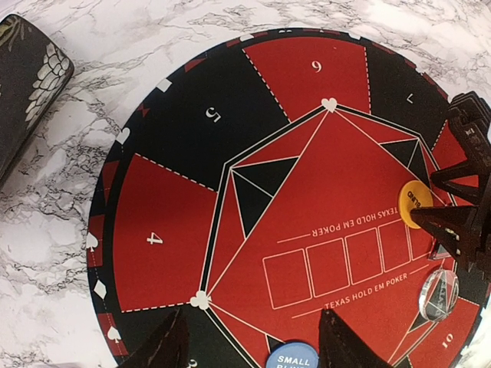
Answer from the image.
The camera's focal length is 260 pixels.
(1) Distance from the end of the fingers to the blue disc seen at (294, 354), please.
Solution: 14.2 cm
